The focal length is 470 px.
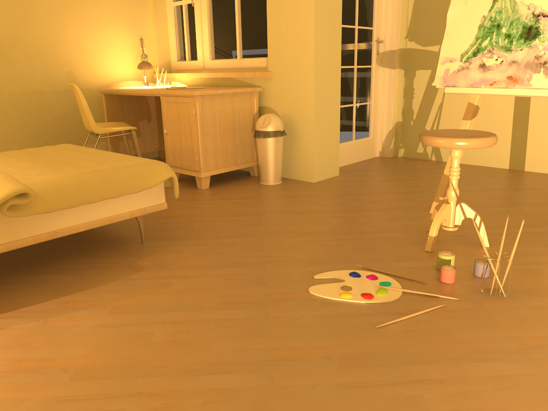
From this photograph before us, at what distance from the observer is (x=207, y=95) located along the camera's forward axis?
3471 mm

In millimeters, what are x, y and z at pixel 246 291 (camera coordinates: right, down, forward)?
(-109, 347, 1919)

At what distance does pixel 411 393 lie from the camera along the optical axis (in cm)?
130

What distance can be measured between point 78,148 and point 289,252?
148cm

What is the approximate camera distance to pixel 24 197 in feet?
6.04

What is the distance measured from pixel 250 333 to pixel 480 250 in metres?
1.29

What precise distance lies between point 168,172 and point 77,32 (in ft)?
8.32

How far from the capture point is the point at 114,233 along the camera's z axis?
2638 mm

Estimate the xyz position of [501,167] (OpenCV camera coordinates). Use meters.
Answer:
(1.95, -0.32, 4.07)

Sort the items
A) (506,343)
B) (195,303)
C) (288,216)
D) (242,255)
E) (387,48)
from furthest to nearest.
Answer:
1. (387,48)
2. (288,216)
3. (242,255)
4. (195,303)
5. (506,343)

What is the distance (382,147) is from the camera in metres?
4.68

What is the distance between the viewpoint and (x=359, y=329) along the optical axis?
63.7 inches

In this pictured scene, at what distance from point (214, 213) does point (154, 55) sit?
247 centimetres

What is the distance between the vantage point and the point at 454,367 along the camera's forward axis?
1408mm

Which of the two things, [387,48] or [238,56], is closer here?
[238,56]

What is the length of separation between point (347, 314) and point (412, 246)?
2.57 ft

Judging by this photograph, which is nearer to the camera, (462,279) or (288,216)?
(462,279)

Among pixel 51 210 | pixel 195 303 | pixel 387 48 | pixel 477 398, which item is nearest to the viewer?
pixel 477 398

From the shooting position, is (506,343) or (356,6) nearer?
(506,343)

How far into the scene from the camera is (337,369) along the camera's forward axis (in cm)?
141

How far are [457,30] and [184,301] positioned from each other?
2117mm

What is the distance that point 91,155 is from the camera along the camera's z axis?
8.53 feet

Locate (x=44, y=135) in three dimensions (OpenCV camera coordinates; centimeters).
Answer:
(-197, -60, 408)
